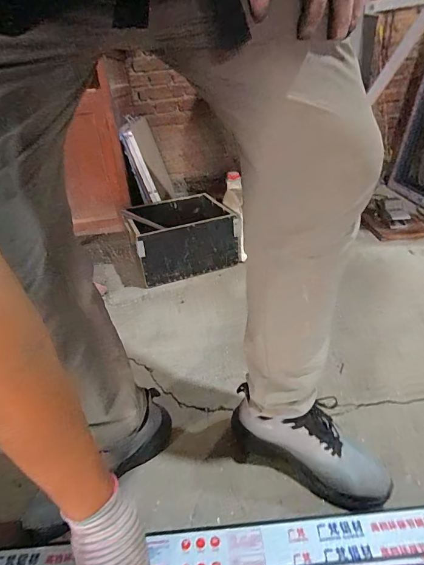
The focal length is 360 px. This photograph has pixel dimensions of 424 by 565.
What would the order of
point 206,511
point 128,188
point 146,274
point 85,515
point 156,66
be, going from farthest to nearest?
point 156,66
point 128,188
point 146,274
point 206,511
point 85,515

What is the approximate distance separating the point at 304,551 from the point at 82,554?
28.1cm

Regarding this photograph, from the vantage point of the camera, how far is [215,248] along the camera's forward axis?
4.237ft

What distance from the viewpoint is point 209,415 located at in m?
0.766

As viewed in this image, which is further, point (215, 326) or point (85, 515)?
point (215, 326)

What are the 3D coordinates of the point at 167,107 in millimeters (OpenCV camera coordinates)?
(-253, -989, 2015)

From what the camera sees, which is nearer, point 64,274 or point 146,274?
point 64,274

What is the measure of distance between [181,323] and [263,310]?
1.854 feet

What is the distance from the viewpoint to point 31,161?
0.379 metres

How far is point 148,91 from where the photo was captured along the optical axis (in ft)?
6.425

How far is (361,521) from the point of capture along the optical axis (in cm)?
49.4

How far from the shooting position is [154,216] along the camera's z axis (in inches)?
56.69

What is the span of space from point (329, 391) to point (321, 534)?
33.8 centimetres

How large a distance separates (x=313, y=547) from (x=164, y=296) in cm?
86.5

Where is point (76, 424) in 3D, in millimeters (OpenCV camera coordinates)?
(-148, 155, 388)

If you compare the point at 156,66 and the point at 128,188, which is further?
the point at 156,66

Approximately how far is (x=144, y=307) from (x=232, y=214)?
455 millimetres

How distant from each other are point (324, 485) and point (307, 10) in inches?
25.94

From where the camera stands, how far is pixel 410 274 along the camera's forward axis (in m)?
1.211

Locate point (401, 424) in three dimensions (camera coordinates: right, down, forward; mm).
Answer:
(363, 273, 683)

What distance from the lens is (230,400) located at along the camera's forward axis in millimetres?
787

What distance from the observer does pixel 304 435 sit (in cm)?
59.5

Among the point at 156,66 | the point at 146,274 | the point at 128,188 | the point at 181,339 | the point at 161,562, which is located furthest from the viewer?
the point at 156,66
